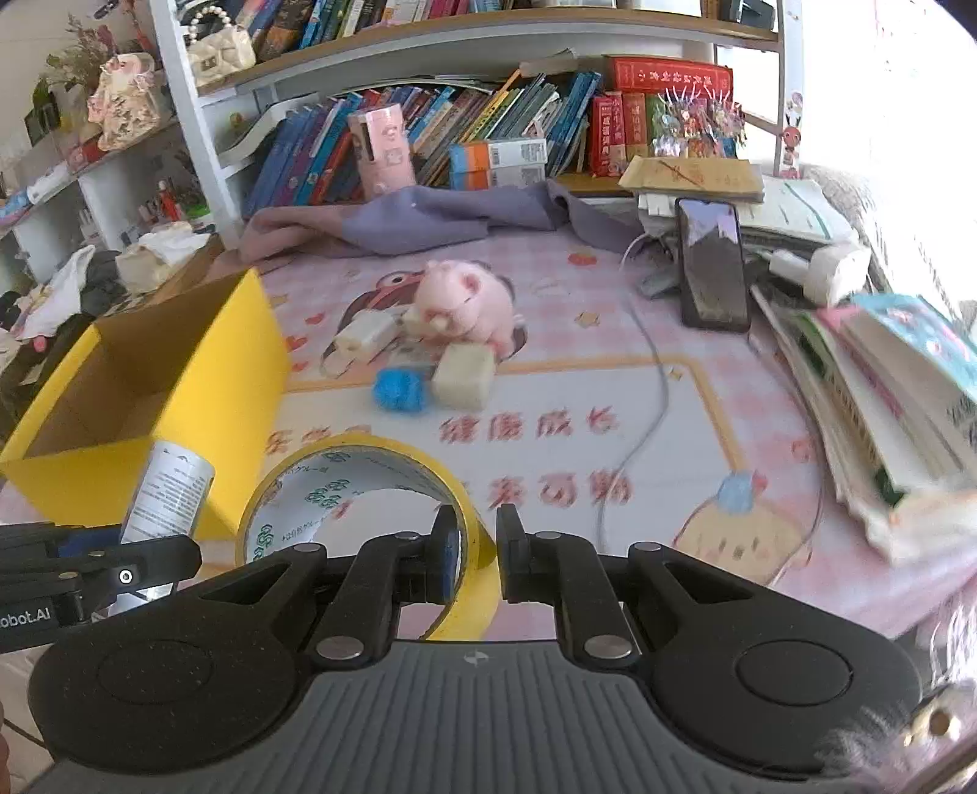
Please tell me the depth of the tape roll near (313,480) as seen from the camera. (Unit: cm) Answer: ~14.9 centimeters
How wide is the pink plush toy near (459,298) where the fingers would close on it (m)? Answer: ~0.063 meters
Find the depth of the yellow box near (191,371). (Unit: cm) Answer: ~26.6 centimeters
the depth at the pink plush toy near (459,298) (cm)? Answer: ~35.1 centimeters
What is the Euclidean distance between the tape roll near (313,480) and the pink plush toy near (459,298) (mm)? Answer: ~234 millimeters
